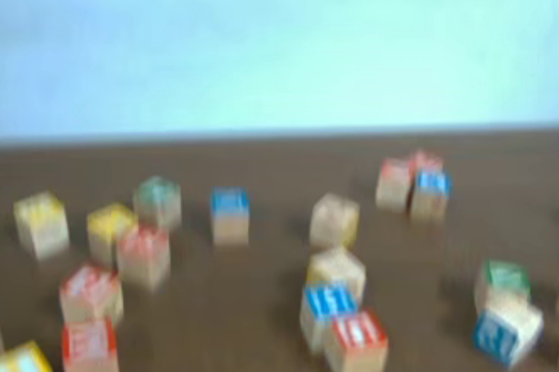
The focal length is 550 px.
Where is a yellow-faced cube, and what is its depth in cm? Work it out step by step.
Location: (39, 210)
Edge pixels: (35, 196), (49, 254)
Span in pixels = √((49 - 35)² + (254 - 196)²) = 60 px
Actual span ≈ 4.8 cm
Distance = focal length · actual span / span in pixels = 550 · 4.8 / 60 = 44.0 cm
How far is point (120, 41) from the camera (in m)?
0.561
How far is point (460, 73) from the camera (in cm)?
66.0
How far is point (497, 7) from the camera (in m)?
0.622
